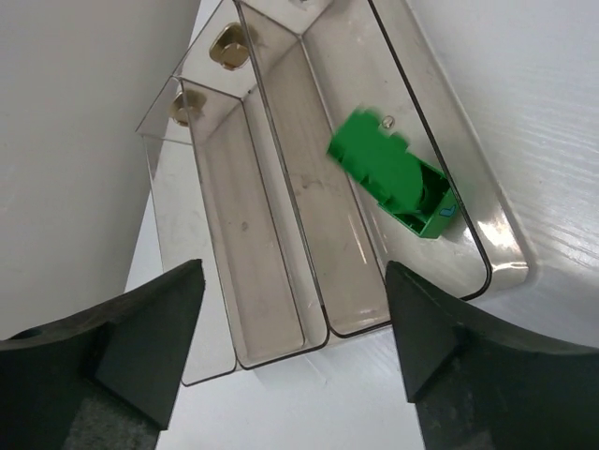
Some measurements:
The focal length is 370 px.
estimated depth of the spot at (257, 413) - 0.293 m
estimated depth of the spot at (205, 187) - 0.352 m
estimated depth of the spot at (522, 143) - 0.171 m
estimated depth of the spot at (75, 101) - 0.419 m
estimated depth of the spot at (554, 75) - 0.163 m
